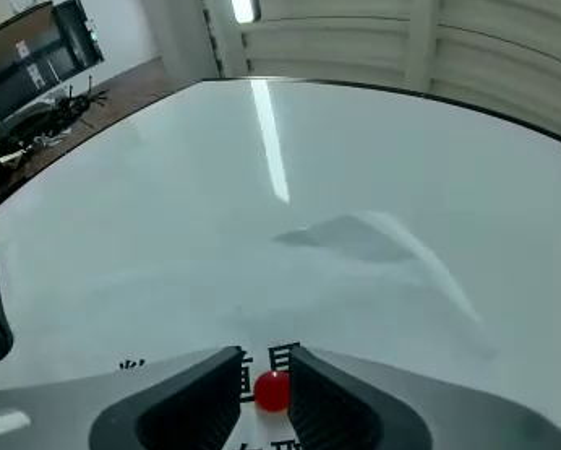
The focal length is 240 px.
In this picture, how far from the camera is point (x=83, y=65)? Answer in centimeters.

310.6

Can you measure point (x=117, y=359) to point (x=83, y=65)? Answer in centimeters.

528.7

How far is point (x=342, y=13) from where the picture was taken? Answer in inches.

50.2

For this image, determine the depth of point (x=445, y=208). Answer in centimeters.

17.1

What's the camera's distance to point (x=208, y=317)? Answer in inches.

5.4

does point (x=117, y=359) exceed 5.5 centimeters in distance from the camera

yes

